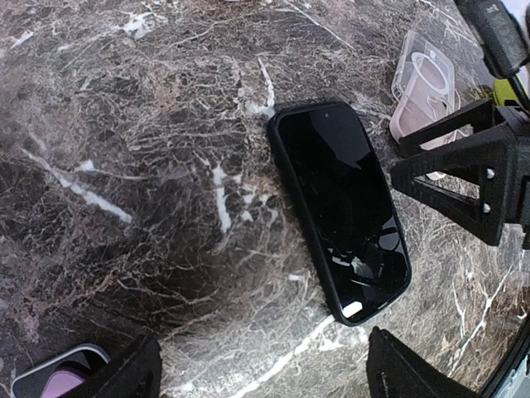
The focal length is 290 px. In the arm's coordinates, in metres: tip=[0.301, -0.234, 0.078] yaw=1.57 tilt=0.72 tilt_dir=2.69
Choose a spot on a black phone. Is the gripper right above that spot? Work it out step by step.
Black phone: pixel (326, 161)
Going straight down, the gripper lands at: (223, 319)
Offset right in the image ≈ 0.063 m
Offset up in the image ≈ 0.096 m
Image right, in the arm's axes = (cos(yaw), sin(yaw)) = (cos(1.57), sin(1.57)) = (0.001, 1.000)
Image up, in the arm's axes = (-sin(yaw), cos(yaw)) = (-1.000, 0.001)
Move = offset right · image right + offset up · image up = 0.063 · (0.001, 1.000) + 0.096 · (-1.000, 0.001) = (-0.096, 0.063) m
Goal = tip + move = (0.301, -0.234) + (-0.096, 0.063) = (0.205, -0.171) m
Distance to move = √((-0.096)² + 0.063²) = 0.115 m
Lined up (within 0.02 m)? 0.115 ≥ 0.02, so no
